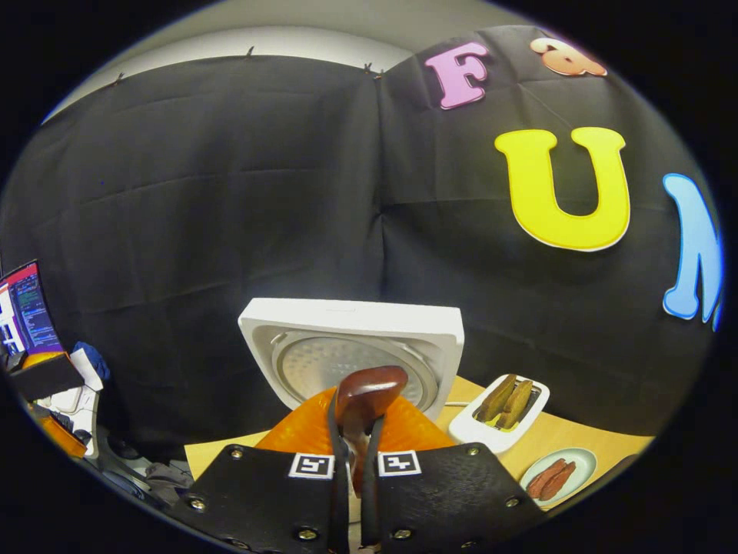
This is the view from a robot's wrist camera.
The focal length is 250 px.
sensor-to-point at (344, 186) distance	80.9 cm
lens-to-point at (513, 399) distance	27.2 cm
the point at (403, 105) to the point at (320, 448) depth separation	54.1 cm
